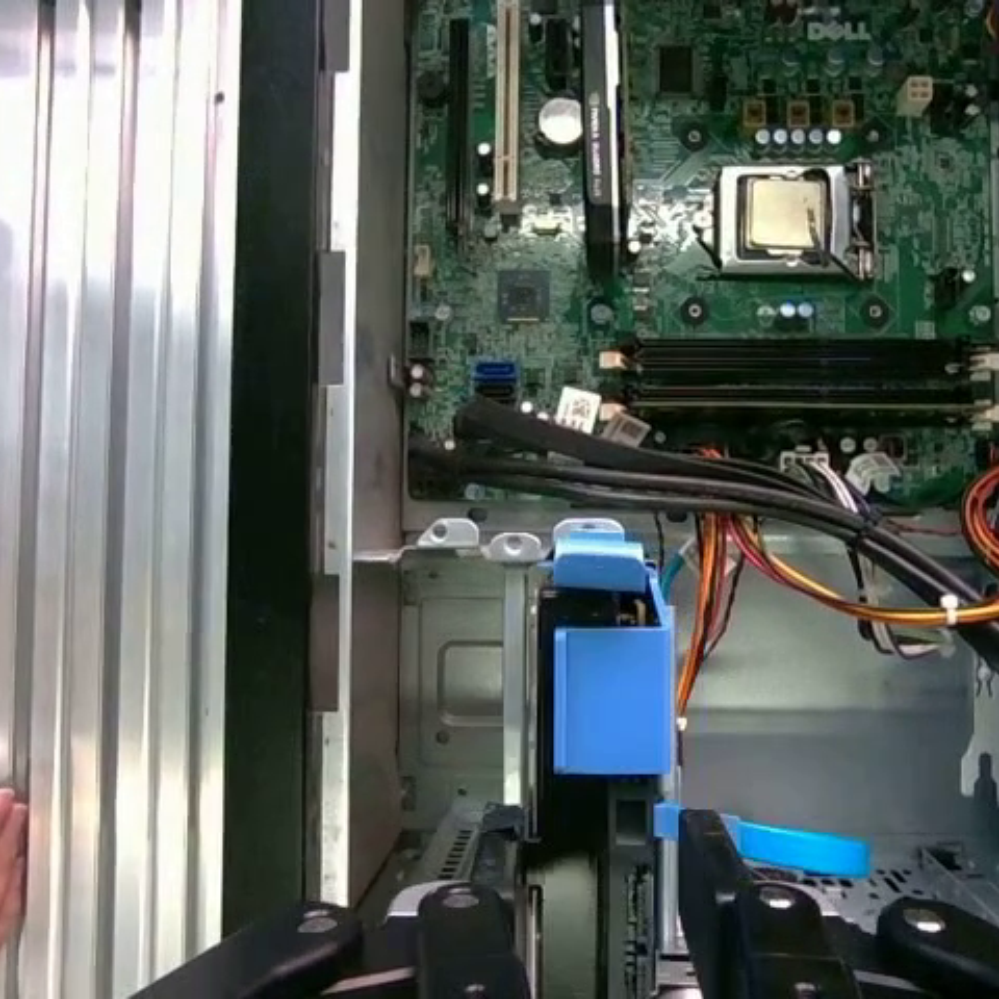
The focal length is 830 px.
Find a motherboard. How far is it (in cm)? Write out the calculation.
Pixel: (702, 217)
Opposite edges: (411, 253), (993, 253)
Size in the image = 993 − 411 = 582 px
Real size ≈ 24.3 cm
Depth = focal length × real size / size in the image = 830 × 24.3 / 582 = 34.7 cm
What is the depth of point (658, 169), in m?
0.345
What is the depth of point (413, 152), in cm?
34.7
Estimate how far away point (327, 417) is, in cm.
19.1
